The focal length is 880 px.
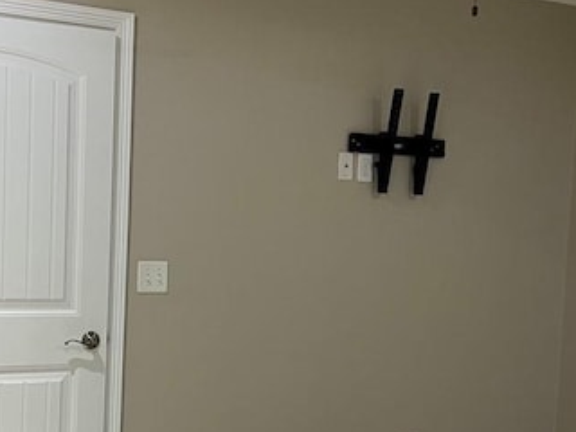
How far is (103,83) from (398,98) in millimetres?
1253

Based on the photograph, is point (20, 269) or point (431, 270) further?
point (431, 270)

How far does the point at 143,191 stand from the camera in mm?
3252

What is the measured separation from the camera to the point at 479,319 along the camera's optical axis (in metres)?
4.09

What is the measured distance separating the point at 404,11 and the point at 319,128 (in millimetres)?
657

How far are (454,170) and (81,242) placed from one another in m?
1.74

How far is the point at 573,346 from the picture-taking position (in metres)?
4.28

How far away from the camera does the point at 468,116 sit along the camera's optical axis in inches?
159

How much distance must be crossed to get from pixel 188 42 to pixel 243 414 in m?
1.47

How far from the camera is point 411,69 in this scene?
3881 mm

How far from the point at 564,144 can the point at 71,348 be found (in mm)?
2538

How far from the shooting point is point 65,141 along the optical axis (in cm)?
312

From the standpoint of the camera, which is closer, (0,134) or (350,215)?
(0,134)

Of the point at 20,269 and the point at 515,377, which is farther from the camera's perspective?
the point at 515,377

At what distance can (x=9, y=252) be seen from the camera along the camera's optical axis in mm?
3027

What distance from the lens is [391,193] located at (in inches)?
151

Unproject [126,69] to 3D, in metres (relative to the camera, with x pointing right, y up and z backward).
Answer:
(-0.59, 0.53, -3.21)

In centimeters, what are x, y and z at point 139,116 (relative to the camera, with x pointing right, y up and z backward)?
(-55, 37, -324)

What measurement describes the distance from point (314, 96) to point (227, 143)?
1.46ft

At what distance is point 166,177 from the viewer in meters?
3.30

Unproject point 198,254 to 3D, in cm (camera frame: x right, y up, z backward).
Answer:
(-35, -15, -338)
